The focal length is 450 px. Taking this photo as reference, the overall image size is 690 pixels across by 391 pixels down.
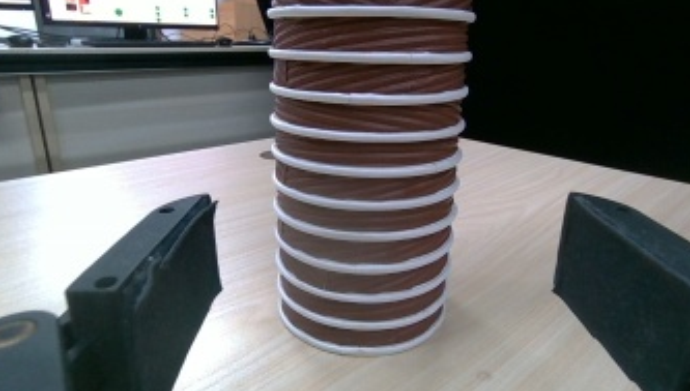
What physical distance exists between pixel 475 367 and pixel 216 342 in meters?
0.12

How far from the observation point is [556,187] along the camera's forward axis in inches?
17.42

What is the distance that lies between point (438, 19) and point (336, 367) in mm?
148

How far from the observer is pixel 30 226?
1.087 ft

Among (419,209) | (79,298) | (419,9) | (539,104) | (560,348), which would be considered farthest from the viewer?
(539,104)

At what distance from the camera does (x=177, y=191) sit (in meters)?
0.41

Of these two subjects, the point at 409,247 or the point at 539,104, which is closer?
the point at 409,247

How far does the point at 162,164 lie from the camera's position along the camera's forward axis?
0.49 meters

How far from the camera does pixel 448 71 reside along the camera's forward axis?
0.578 ft

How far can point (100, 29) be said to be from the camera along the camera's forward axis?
5.377ft

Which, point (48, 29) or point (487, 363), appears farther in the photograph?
point (48, 29)

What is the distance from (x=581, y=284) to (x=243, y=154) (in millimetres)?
480

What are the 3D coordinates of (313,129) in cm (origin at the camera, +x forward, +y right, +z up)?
(17.5, -1.2, 2.6)

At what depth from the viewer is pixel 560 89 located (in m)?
0.74

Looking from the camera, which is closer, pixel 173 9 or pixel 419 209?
pixel 419 209

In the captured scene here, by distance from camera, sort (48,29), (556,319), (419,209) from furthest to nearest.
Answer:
(48,29)
(556,319)
(419,209)

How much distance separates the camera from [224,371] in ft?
0.63

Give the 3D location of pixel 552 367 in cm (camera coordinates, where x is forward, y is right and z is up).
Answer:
(19.8, 9.1, -7.6)

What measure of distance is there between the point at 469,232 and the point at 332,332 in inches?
6.48

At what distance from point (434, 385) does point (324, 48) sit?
0.466ft

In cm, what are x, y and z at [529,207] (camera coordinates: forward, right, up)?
(38.5, 15.8, -1.1)

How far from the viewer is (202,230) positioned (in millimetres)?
93

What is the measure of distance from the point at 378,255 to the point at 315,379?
0.06 metres
